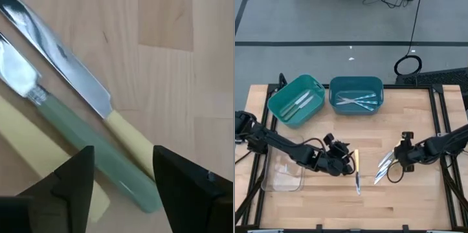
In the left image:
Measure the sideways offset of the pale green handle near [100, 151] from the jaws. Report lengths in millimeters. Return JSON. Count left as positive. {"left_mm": 12}
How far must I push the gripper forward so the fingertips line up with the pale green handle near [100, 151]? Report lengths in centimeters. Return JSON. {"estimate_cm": 1.2}
